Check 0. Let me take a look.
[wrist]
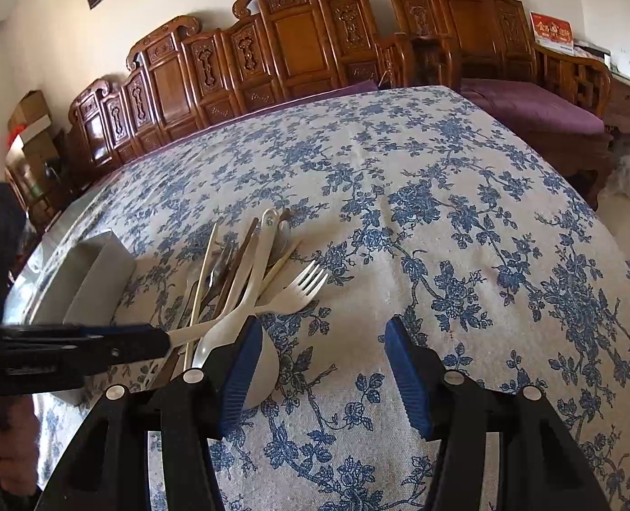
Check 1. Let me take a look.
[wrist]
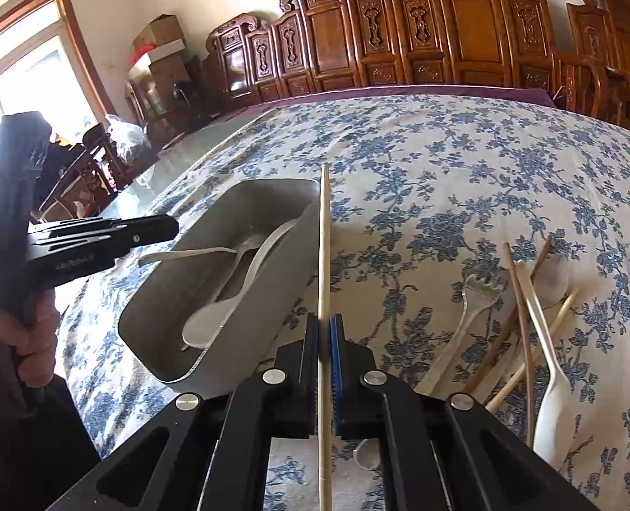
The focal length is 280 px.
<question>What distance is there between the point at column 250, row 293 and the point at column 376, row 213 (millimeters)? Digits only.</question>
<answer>157</answer>
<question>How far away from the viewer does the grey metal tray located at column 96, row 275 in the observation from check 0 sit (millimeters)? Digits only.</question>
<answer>230</answer>
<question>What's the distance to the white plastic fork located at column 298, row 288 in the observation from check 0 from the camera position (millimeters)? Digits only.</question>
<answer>208</answer>
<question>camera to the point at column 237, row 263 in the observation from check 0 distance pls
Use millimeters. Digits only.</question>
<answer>228</answer>
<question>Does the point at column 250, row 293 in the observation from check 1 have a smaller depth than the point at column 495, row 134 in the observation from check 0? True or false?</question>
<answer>True.</answer>
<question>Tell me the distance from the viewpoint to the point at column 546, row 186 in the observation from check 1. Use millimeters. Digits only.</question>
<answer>223</answer>
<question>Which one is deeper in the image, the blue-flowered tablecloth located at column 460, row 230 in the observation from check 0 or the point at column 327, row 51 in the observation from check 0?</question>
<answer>point at column 327, row 51 in the observation from check 0</answer>
